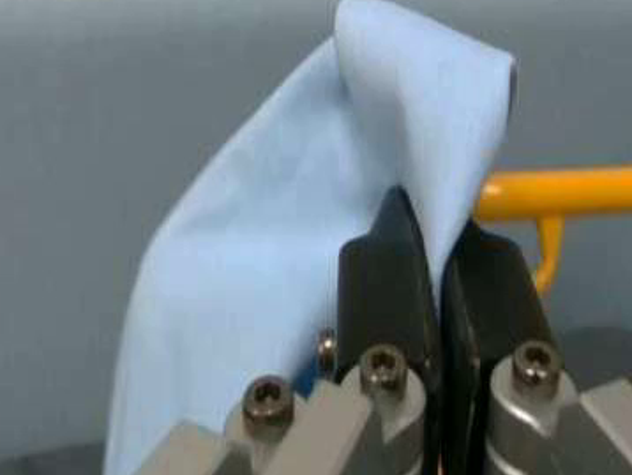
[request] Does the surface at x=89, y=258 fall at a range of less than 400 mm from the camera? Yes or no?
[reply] No
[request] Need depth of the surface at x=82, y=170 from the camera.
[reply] 56.9 cm
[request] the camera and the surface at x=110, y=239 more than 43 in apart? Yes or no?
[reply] No
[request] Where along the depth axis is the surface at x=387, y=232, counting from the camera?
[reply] 13.4 cm
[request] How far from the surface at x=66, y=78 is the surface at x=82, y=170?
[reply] 6.9 cm
